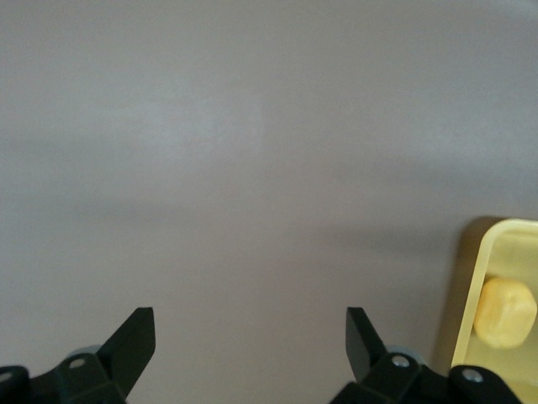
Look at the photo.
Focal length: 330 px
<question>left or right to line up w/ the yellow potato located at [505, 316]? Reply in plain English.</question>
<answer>Easy: right.</answer>
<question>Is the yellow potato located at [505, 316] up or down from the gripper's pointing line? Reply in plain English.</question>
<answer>You'd move down.</answer>
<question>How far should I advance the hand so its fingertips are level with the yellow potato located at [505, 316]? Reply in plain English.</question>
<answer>About 9.7in.</answer>
